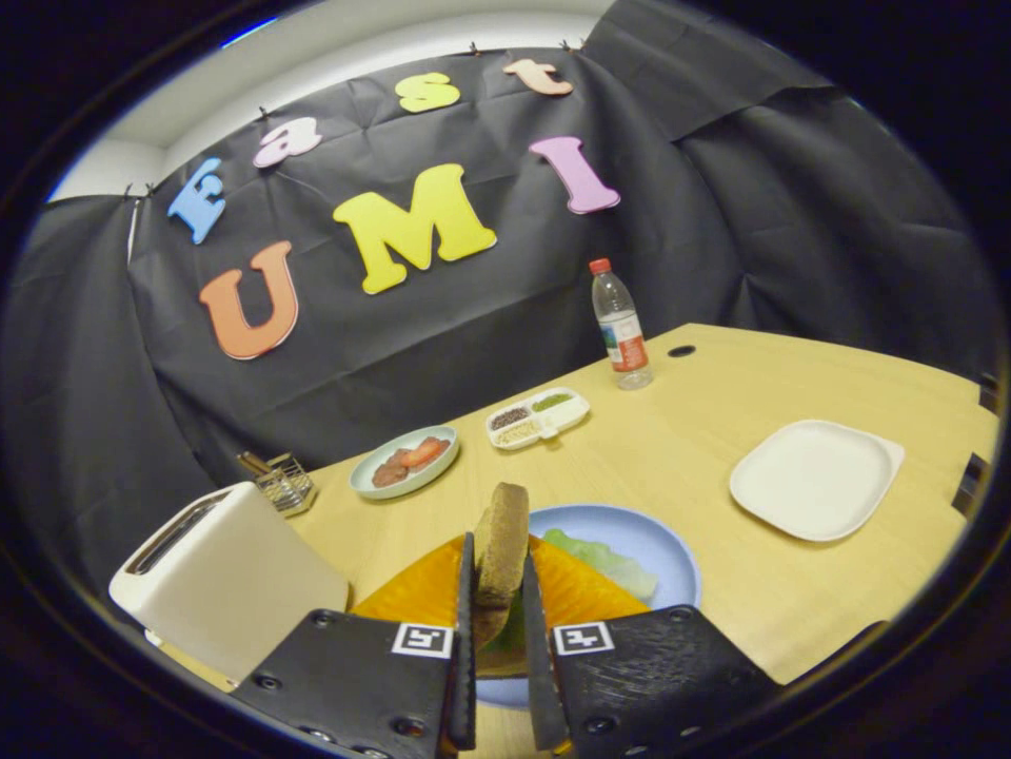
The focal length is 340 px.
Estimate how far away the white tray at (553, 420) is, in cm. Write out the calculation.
Real span ≈ 17.0 cm
Edge pixels: (489, 437), (584, 399)
Span in pixels = √((584 − 489)² + (437 − 399)²) = 102 px
Distance from the camera = focal length × real span ÷ span in pixels = 340 × 17.0 ÷ 102 = 56.7 cm
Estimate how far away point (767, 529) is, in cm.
17.8
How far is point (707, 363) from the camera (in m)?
0.530
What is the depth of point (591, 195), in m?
0.764
